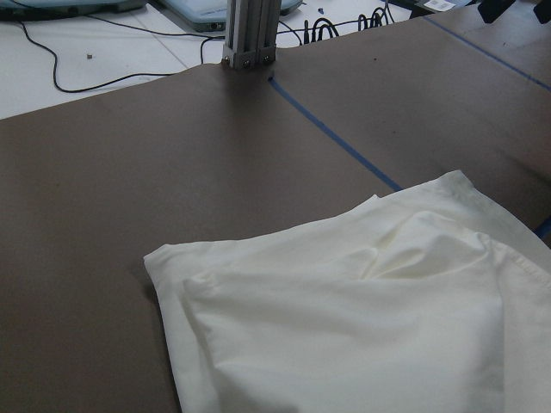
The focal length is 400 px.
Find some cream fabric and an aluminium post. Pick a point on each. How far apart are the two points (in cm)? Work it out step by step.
Cream fabric: pixel (362, 327), depth ≈ 29.4 cm
Aluminium post: pixel (250, 35), depth ≈ 49.1 cm
Offset across the image ≈ 31.4 cm
Depth offset = 49.1 - 29.4 = 19.7 cm
Distance = sqrt(offset across the image^2 + depth offset^2) = sqrt(31.4^2 + 19.7^2) = 37.1 cm
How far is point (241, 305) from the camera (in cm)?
29.8
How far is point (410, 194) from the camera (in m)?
0.402
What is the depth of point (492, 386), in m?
0.261
